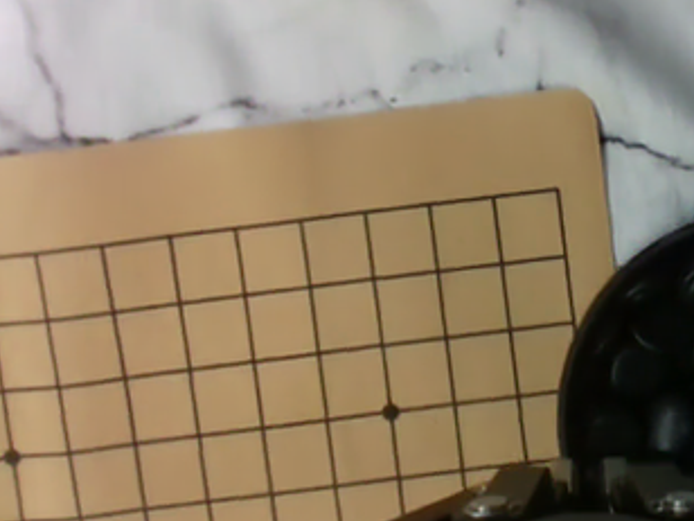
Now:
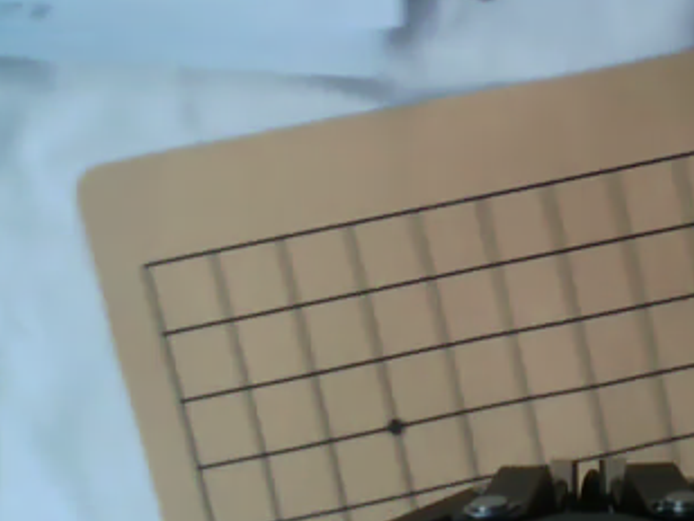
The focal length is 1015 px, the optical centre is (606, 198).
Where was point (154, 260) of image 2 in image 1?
out of view
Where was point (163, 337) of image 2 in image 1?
out of view
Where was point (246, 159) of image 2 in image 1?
out of view
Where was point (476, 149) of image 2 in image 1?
out of view
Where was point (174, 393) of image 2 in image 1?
out of view
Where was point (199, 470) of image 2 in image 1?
out of view
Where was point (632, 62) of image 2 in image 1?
out of view
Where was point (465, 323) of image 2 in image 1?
out of view
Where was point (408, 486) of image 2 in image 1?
out of view
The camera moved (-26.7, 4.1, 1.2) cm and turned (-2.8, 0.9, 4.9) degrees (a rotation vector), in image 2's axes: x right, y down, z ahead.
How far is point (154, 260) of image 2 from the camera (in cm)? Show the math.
In image 1: out of view, so can't triangulate
Estimated depth ≈ 33.8 cm
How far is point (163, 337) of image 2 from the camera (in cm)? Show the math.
In image 1: out of view, so can't triangulate
Estimated depth ≈ 34.0 cm
